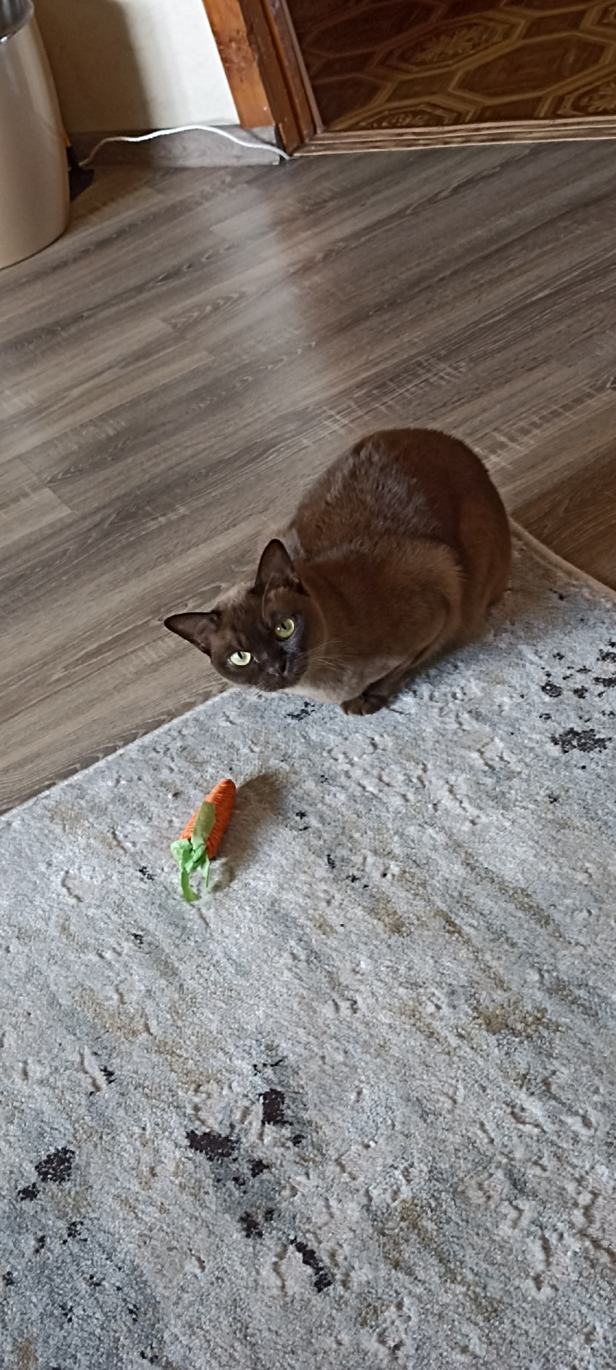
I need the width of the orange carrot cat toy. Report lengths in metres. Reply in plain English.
About 0.04m across.

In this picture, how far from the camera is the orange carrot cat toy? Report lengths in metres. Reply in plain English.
I'd say 2.11m.

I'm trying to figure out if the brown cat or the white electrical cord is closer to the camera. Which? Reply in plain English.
That would be the brown cat.

